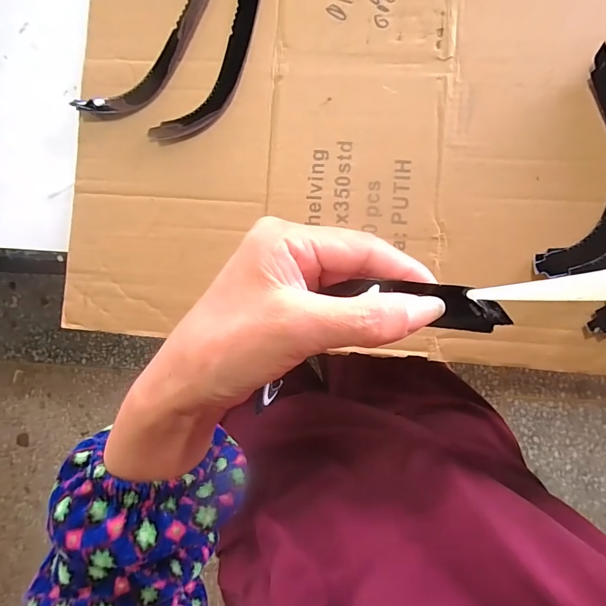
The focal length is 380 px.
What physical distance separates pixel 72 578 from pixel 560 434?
3.864ft

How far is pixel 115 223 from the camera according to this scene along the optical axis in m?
0.318

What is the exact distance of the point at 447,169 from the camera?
0.292m

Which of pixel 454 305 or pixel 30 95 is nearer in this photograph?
pixel 454 305

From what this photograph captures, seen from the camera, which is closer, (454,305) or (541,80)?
(454,305)

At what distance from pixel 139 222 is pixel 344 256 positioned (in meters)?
0.231

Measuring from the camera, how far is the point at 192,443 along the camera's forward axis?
0.592 ft

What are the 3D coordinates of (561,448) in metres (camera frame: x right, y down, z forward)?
(0.697, 0.387, 1.024)

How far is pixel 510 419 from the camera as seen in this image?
1.035 meters

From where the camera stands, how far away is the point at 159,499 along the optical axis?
0.181 m

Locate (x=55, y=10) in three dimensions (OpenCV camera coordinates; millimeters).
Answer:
(-221, -263, 329)

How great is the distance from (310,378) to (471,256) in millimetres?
298

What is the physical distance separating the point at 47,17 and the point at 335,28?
0.260m

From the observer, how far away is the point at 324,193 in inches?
11.90

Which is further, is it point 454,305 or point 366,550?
point 366,550

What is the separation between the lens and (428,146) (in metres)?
0.293

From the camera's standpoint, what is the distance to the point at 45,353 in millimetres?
1217

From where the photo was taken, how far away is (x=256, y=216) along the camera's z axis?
311 mm

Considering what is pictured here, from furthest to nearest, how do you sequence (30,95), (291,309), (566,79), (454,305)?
(30,95), (566,79), (454,305), (291,309)

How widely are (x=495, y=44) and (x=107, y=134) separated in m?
0.329

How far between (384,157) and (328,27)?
0.393 feet

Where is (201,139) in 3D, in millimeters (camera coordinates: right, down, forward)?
(-86, -140, 313)

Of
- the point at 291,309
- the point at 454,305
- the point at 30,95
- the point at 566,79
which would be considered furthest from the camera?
the point at 30,95
